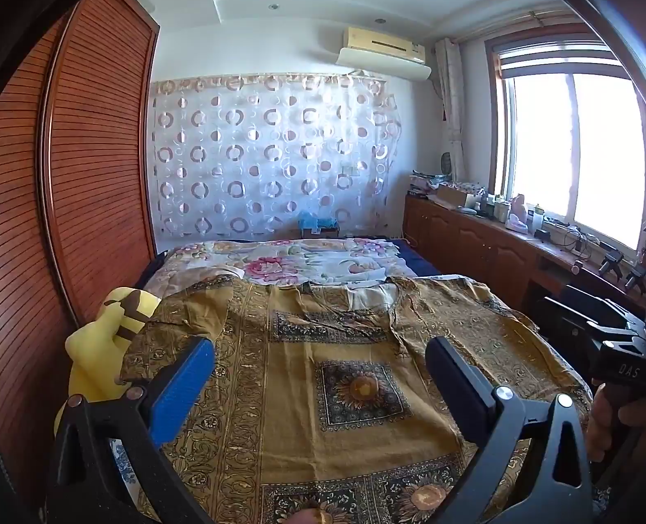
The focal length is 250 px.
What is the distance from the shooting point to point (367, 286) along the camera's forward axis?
49.7 cm

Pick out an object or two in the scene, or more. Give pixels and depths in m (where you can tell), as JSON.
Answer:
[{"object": "wardrobe", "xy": [96, 158]}, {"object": "quilt", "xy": [309, 260], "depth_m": 1.277}, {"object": "window", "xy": [571, 150]}, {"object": "patterned garment", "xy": [325, 363], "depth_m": 0.292}, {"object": "bed", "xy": [419, 260], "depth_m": 1.334}]

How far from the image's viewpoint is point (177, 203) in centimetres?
185.3

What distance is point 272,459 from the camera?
173 mm

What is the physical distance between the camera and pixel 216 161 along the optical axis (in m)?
1.814

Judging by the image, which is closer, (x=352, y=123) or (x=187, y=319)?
(x=187, y=319)

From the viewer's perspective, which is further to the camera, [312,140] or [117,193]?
[312,140]

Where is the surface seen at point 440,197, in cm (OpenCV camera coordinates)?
(94.8, -52.6, 185.0)

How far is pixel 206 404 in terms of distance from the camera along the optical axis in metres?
0.219

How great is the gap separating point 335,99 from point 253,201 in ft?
3.706

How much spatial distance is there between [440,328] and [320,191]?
74.44 inches

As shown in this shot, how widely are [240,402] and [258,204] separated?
1.957 m

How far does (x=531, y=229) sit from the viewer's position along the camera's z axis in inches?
48.02

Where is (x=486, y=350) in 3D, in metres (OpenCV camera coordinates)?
(0.249, 0.131, 0.308)

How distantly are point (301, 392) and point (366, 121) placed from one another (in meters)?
2.207

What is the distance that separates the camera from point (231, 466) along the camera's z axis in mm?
159

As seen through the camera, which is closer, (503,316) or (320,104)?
(503,316)

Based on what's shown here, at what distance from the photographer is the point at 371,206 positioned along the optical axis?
222.8 cm
